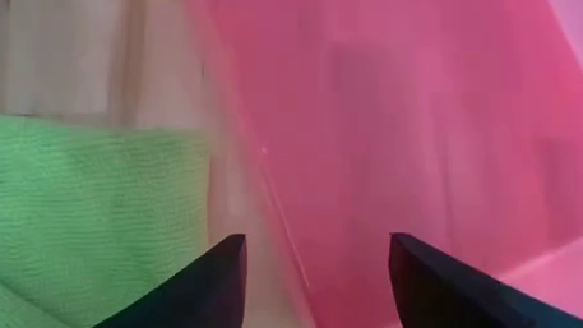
[request] I'd like to know the distance between the spot at pixel (175, 164) and the spot at pixel (309, 138). In centimetres, please.
[reply] 5.4
[request] How far is the spot at pixel (318, 156) to the spot at pixel (283, 100) (centimetres)?
[reply] 2.7
[request] what depth is the spot at pixel (436, 105) at
In centimetres, please.
[reply] 18.6
